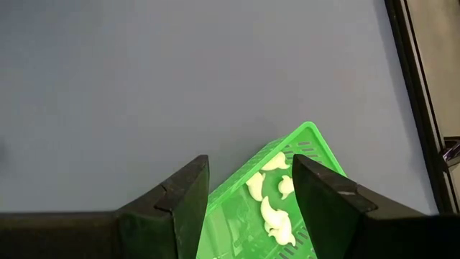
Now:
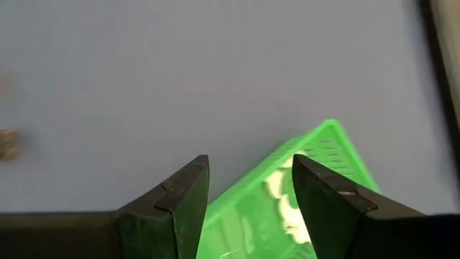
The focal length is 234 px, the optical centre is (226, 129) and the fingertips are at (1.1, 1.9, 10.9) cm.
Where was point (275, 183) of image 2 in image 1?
[256, 185]
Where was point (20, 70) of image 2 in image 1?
out of view
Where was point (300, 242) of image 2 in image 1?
[282, 243]
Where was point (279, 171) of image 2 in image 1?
[260, 174]
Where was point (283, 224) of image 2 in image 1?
[266, 226]
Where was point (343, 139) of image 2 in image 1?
[320, 141]
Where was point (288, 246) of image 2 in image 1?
[271, 248]
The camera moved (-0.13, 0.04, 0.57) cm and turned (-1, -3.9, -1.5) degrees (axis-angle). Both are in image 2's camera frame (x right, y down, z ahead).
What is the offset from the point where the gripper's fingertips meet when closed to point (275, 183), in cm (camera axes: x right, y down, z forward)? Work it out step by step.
In image 1: (256, 185)
Lens distortion: small
Without the rotation = (256, 185) rotated by (1, 3.9, 1.5) degrees = (271, 182)
Parallax in x = 271 - 275 = -4 px, too small to triangulate
Estimated depth ≈ 21.9 cm
Right of the camera = (x - centre x) * depth / focal length = (275 - 226) * 21.9 / 234 = 4.6 cm
Down from the camera = (y - centre y) * depth / focal length = (183 - 129) * 21.9 / 234 = 5.1 cm
From the fingertips = (right, down, depth) - fingertips = (4.6, 5.1, 21.9) - (1.1, 1.9, 10.9) = (3.5, 3.2, 11.0) cm
Is that point where the fingertips would close? no
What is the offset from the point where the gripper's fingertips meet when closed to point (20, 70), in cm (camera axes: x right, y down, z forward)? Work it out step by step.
In image 1: out of view, so can't triangulate
Estimated depth ≈ 17.3 cm
Right of the camera ≈ -15.5 cm
Down from the camera ≈ -4.4 cm
From the fingertips = (right, down, depth) - fingertips = (-15.5, -4.4, 17.3) - (1.1, 1.9, 10.9) = (-16.6, -6.3, 6.4) cm
Is that point where the fingertips would close? no
